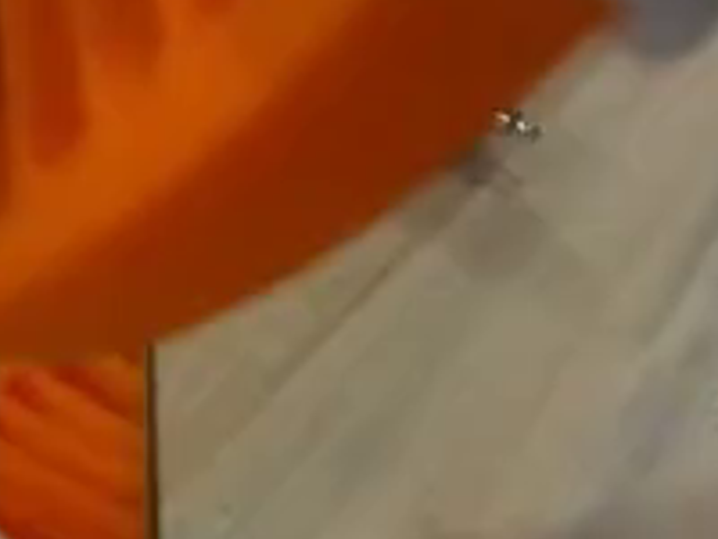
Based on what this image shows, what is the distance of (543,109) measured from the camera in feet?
2.025

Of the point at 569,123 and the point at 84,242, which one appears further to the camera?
the point at 569,123

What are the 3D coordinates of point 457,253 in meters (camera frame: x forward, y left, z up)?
(0.511, -0.036, 0.006)

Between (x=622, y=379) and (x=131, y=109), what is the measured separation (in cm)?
39.1

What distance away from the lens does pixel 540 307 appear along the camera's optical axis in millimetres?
493

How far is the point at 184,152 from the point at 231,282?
1.5 cm

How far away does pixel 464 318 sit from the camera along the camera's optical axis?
0.481 m

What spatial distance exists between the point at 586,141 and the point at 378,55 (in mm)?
524

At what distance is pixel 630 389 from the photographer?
1.522ft

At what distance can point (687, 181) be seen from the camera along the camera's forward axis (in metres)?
0.587

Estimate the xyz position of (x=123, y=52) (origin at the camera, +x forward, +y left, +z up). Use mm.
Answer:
(98, 18, 16)

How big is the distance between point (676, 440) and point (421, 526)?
102mm

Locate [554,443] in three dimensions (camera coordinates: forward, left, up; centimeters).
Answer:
(43.4, -6.1, -5.6)

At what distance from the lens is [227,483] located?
1.286ft

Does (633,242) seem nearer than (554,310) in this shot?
No

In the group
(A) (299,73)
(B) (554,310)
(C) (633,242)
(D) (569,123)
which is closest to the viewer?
(A) (299,73)

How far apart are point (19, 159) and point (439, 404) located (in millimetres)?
346

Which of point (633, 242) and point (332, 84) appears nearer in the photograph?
point (332, 84)

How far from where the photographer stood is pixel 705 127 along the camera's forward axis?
0.630m

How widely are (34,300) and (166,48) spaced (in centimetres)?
2.3

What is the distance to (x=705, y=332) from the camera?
19.66 inches

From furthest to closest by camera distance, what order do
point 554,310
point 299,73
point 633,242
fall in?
point 633,242
point 554,310
point 299,73

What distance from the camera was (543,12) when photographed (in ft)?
0.283
